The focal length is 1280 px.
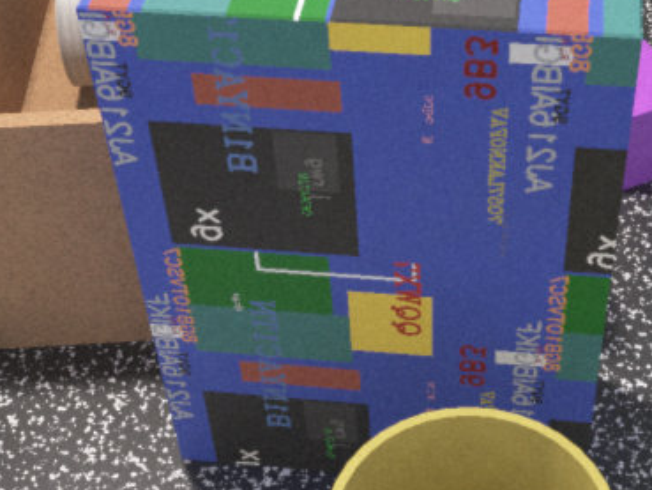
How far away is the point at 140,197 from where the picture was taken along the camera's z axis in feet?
1.342

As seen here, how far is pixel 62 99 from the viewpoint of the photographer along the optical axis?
0.675m

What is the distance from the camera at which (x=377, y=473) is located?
1.259ft

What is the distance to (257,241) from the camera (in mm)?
414

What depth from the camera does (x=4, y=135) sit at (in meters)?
0.475

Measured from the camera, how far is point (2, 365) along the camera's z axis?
0.550 metres

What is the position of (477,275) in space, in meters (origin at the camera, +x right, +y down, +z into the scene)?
(0.049, 0.010, 0.409)

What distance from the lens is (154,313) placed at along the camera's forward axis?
448 millimetres

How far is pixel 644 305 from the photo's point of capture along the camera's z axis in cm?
55.1

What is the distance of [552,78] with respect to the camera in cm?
35.0
